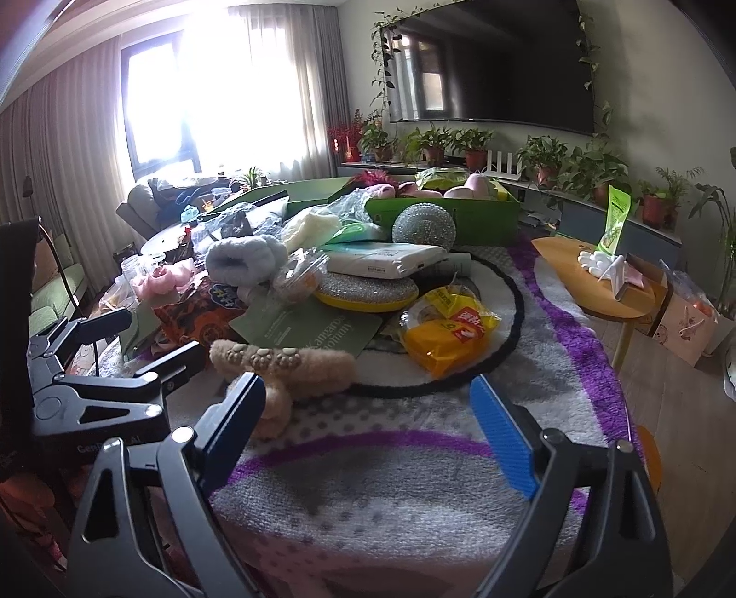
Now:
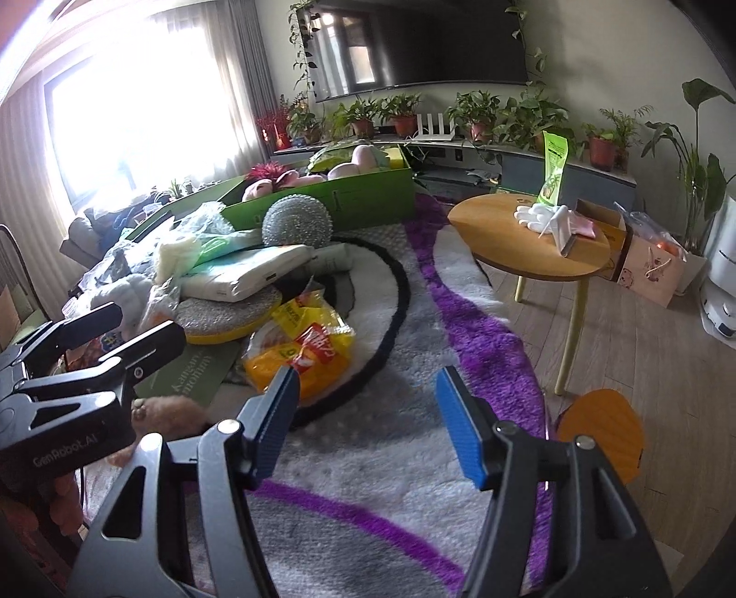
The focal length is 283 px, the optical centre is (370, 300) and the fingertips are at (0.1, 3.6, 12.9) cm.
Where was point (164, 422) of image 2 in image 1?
[321, 372]
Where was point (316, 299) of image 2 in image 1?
[464, 290]
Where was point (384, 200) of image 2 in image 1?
[493, 225]
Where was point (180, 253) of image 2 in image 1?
[324, 227]
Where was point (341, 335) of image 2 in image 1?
[491, 318]
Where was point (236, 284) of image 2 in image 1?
[400, 264]
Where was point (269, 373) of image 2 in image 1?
[434, 340]
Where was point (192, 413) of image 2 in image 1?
[350, 369]
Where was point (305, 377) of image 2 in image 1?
[466, 346]
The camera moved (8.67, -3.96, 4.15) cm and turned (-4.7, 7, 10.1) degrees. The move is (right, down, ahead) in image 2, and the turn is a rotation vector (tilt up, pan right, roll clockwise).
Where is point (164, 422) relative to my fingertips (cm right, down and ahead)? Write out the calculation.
Same point in image 1: (321, 372)
Lens distortion: too large to triangulate
Depth ≈ 13.2 cm
Right of the camera ≈ -13.1 cm
Down from the camera ≈ 7.8 cm
From the fingertips = (right, down, depth) - fingertips = (-13.1, 7.8, 13.2) - (0.1, 3.6, 12.9) = (-13.2, 4.2, 0.3) cm
Is that point where the fingertips would close? no
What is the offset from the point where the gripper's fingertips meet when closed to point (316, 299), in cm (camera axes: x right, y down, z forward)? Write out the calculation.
Same point in image 1: (464, 290)
Lens distortion: small
With the camera's turn undone = (464, 290) rotated by (4.7, -7, -10.1) degrees = (423, 254)
Parallax in x = 423 - 316 = 107 px
Pixels from centre = 423 - 370 = 53 px
Depth = (focal length · move right - pixels from centre · move ahead) / parallax = (283 · 8.67 - 53 · 4.15) / 107 = (2453.61 - 219.95) / 107 = 2233.66 / 107 = 20.9 cm
Right of the camera = (x - centre x) · depth / focal length = (316 - 370) · 20.9 / 283 = -4.0 cm
Down from the camera = (y - centre y) · depth / focal length = (299 - 300) · 20.9 / 283 = -0.1 cm
From the fingertips = (right, down, depth) - fingertips = (-4.0, -0.1, 20.9) - (0.1, 3.6, 12.9) = (-4.1, -3.7, 8.0) cm
Is that point where the fingertips would close? no
